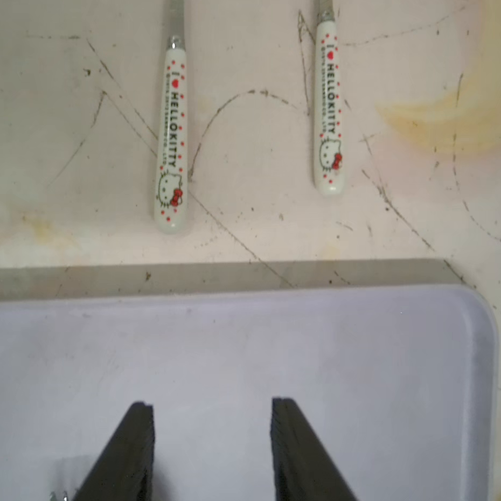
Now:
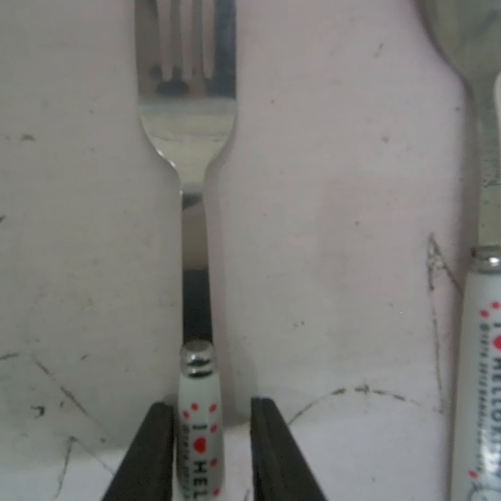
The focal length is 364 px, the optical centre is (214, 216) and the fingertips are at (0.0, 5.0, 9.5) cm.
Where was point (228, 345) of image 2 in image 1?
[192, 53]
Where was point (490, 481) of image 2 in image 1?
[329, 136]
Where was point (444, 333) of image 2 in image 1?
[308, 67]
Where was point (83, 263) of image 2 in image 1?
out of view
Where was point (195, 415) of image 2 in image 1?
[173, 67]
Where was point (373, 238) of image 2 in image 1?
[269, 6]
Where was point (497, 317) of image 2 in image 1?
[328, 41]
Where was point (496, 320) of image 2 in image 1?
[328, 43]
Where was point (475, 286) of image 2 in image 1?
[319, 30]
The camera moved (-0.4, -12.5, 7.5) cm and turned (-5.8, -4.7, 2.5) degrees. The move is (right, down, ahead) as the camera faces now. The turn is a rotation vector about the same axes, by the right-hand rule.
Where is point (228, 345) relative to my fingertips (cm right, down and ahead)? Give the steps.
Same point in image 1: (192, 53)
Lens distortion: small, but non-square pixels can throw off triangulation
Depth by eye ≈ 9.7 cm
Right of the camera ≈ 0.4 cm
Down from the camera ≈ 3.2 cm
From the fingertips = (right, down, depth) - fingertips = (0.4, 3.2, 9.7) - (0.0, 5.0, 9.5) = (0.4, -1.8, 0.2) cm
Would the fingertips close on that exact spot? maybe
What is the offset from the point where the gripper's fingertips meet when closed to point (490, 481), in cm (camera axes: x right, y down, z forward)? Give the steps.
Same point in image 1: (329, 136)
Lens distortion: small
Corrected for the turn = (329, 136) rotated by (5.8, 4.7, -2.5) degrees = (362, 87)
Parallax in y = 87 - 481 = -394 px
Pixels from centre = 87 - 216 = -129 px
Depth = (focal length × move down - pixels from centre × move ahead) / parallax = (364 × (-12.5) - (-129) × 7.5) / (-394) = (-4550 - (-967.5)) / (-394) = -3582.5 / (-394) = 9.1 cm
Right of the camera ≈ 6.9 cm
Down from the camera ≈ 6.2 cm
From the fingertips = (right, down, depth) - fingertips = (6.9, 6.2, 9.1) - (0.0, 5.0, 9.5) = (6.9, 1.2, -0.4) cm
Would the fingertips close on that exact spot? no
